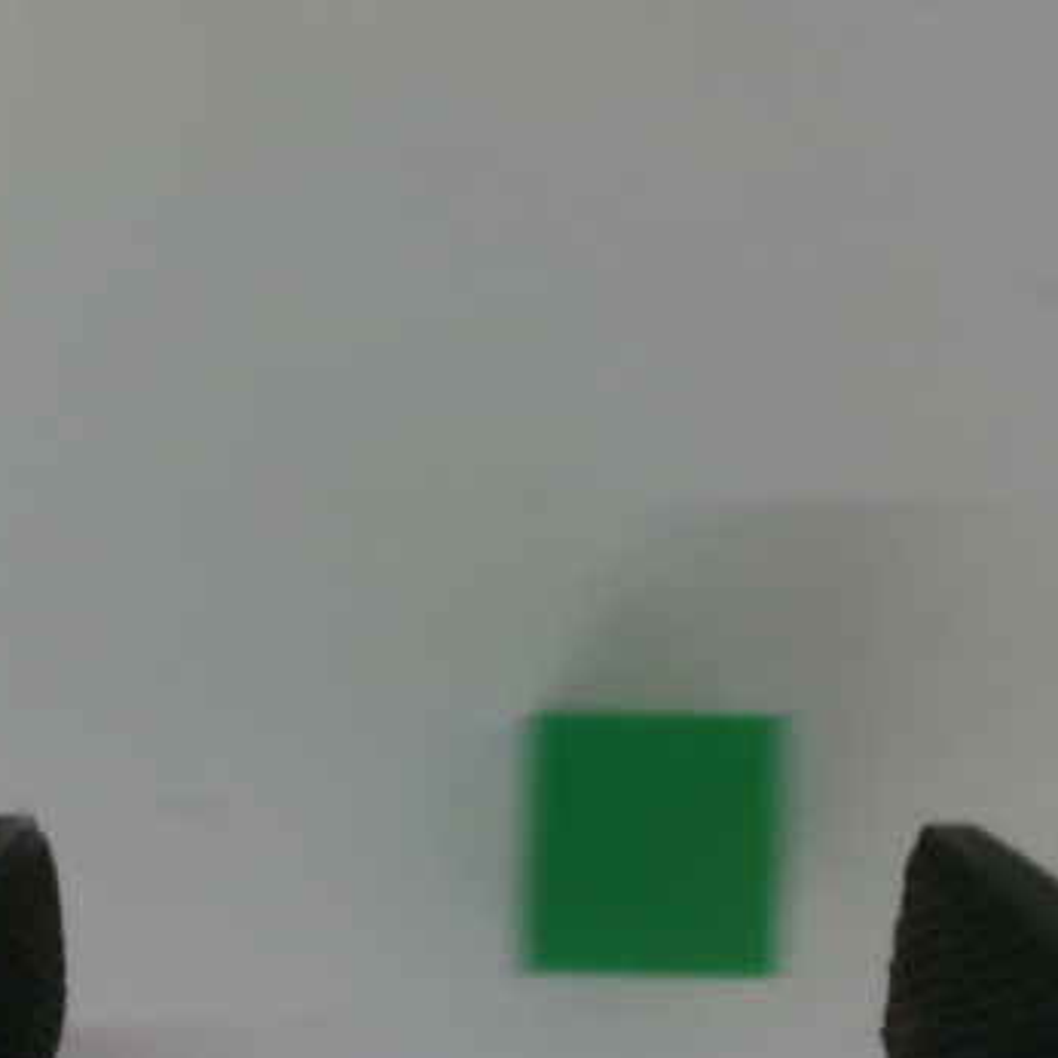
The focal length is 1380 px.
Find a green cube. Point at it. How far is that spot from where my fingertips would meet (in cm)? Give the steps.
Where the fingertips would meet: at (477, 917), depth ≈ 11.9 cm
Green cube: at (652, 842), depth ≈ 27.1 cm
Ahead = object depth - fingertip depth = 27.1 - 11.9 = 15.2 cm
Right of the fingertips ≈ 4.3 cm
Down from the fingertips ≈ 2.6 cm
Distance = √(ahead² + right² + down²) = √(15.2² + 4.3² + 2.6²) = 16.0 cm
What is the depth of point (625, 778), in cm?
27.4
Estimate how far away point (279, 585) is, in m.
0.33
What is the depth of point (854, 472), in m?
0.33
